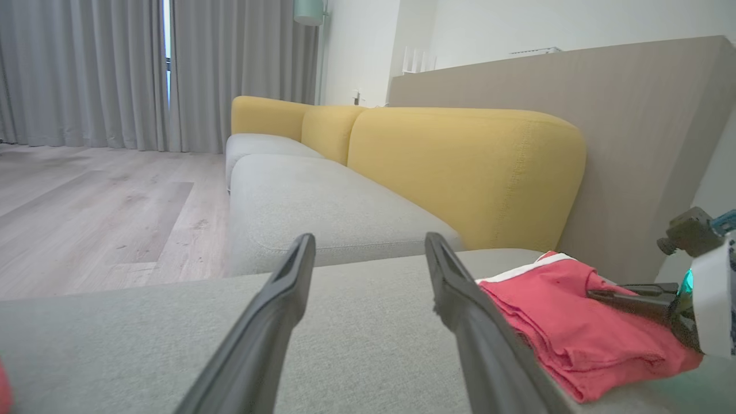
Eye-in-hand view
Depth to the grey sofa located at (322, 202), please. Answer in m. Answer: Somewhere near 0.740 metres.
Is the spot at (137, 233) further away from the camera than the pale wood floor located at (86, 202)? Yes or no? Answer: No.
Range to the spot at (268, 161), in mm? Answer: Its depth is about 1196 millimetres.
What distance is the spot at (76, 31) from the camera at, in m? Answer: It's 2.333 metres away.
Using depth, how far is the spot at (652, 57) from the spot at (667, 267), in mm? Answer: Looks like 533 millimetres.
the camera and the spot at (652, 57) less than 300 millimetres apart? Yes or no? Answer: No.
